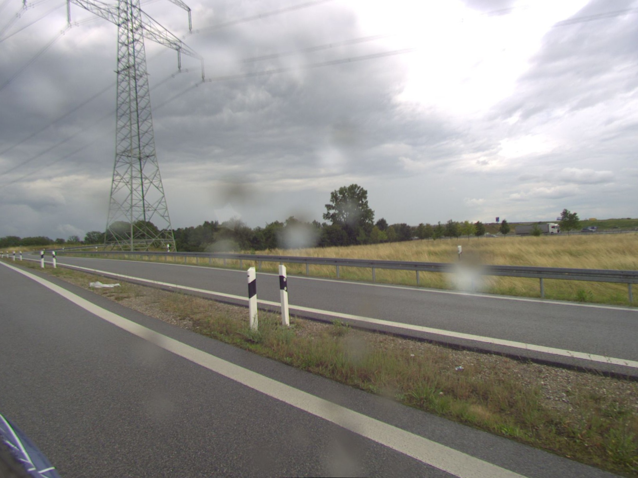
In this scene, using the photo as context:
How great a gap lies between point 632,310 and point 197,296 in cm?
1006

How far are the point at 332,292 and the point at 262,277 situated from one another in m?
6.13

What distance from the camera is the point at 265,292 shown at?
11387mm

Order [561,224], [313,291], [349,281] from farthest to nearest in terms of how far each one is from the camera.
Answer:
[561,224] > [349,281] > [313,291]

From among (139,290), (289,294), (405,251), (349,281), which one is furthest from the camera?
(405,251)

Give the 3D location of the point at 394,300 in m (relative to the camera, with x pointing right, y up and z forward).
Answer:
(1.90, -1.50, 9.88)

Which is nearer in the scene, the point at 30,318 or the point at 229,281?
the point at 30,318

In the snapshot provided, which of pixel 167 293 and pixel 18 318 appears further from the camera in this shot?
pixel 167 293

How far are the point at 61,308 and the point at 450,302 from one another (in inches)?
359

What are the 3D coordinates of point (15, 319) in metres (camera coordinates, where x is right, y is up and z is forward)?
(-6.16, -1.59, 8.26)

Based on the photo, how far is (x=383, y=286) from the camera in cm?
1309

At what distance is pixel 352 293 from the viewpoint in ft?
36.8

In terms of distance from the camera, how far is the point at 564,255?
26676 mm

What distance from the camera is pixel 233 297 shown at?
34.0 ft

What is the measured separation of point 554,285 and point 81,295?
1769 cm

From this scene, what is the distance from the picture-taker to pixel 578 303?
9.13 metres

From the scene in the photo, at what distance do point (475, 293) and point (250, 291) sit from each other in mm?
6466

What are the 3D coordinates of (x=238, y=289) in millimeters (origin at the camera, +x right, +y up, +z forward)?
(-2469, -1517, 12280)

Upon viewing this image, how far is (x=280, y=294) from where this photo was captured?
10909 millimetres

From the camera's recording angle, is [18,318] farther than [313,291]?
No

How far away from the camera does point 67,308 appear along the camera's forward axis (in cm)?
948

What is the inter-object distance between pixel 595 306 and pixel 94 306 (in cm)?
1153

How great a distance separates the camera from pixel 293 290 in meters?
12.1
